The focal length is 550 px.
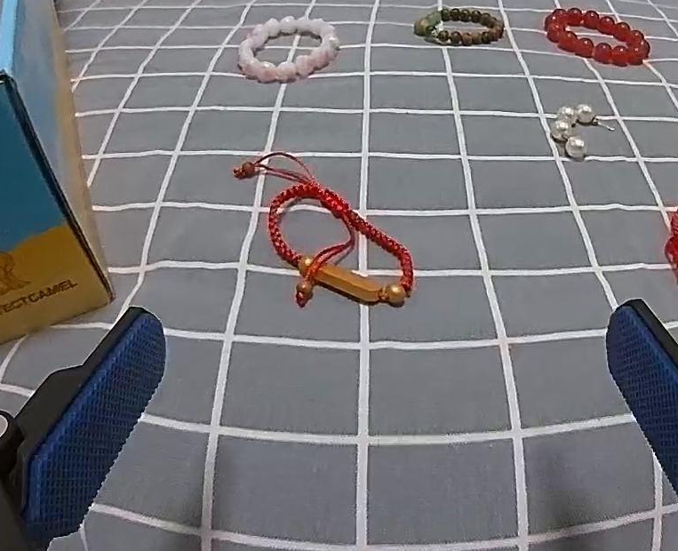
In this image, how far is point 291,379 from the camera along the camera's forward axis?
0.189m

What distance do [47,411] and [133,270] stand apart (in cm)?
16.1

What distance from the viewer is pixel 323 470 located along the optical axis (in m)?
0.169

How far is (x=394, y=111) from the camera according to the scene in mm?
286

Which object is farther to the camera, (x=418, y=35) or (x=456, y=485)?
(x=418, y=35)

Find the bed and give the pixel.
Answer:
[390, 469]

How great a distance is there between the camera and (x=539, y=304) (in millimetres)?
204

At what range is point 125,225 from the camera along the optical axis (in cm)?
24.8

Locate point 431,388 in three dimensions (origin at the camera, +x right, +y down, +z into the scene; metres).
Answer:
(0.031, 0.039, 0.183)

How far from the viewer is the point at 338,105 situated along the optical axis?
0.291 m

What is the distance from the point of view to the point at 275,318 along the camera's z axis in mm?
206

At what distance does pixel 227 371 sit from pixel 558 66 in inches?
10.77

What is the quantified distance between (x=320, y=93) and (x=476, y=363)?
0.185 metres

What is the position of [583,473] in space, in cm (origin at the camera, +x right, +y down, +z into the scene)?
(7.6, 6.8, 15.8)

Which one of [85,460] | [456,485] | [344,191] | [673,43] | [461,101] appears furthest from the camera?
[673,43]

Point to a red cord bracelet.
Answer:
(341, 243)

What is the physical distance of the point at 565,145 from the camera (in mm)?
265

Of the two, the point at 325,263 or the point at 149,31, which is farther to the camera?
the point at 149,31

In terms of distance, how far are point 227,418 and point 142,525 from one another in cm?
4.9
